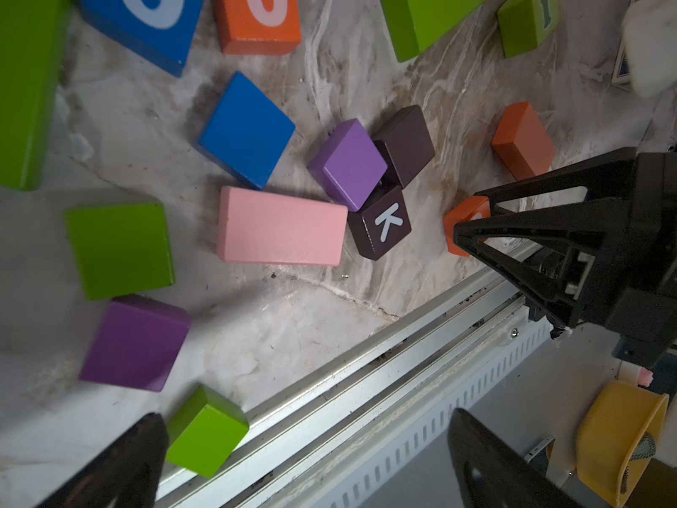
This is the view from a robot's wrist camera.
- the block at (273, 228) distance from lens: 0.125 metres
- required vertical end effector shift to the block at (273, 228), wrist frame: Up: 0.044 metres
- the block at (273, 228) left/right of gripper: Left
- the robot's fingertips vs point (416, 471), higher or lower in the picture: Higher
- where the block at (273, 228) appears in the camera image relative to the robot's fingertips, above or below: Above
